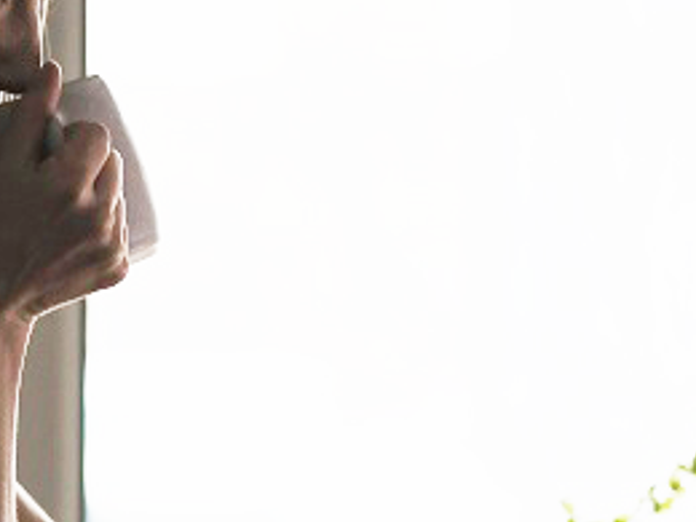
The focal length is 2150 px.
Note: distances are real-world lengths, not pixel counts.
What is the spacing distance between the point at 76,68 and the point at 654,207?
2.04 feet

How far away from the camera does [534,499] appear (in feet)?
7.55

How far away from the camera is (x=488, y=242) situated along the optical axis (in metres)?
2.28

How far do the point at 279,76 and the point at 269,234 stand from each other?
17 cm

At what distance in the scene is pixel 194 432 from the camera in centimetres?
229

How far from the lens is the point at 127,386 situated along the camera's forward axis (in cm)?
228

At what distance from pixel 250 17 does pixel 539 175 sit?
347mm

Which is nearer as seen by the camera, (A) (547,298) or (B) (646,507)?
(B) (646,507)

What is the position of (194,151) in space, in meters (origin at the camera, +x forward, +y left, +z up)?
(2.25, 0.16, 0.12)

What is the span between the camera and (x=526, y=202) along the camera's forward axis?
2.27 m

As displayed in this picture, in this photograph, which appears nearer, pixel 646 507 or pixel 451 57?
pixel 646 507

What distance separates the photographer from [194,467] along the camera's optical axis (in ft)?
7.54

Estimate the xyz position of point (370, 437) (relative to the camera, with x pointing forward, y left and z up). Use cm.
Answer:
(231, -2, -19)

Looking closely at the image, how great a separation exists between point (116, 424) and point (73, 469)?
8 centimetres

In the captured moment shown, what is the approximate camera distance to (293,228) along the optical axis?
89.5 inches

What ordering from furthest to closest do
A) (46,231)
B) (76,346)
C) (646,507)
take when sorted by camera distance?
(76,346), (646,507), (46,231)

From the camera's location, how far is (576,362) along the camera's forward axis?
7.47ft

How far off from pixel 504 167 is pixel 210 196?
312mm

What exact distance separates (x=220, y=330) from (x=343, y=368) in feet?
0.45

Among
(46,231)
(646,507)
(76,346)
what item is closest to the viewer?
(46,231)

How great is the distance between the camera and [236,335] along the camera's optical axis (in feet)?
7.48

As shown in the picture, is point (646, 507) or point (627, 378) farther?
point (627, 378)

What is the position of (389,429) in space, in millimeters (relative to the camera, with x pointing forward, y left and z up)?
(2306, -44, -181)
